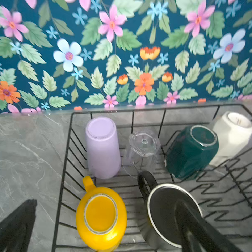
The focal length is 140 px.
> how far is the yellow mug seen at (100, 217) away from the gripper tips
In inches, please.
5.3 inches
> What's the lateral misalignment of the black mug seen at (162, 207) relative to the jaws, in inches?
right by 3.5 inches
> Depth reading at the black mug seen at (162, 207), in inches?
8.4 inches
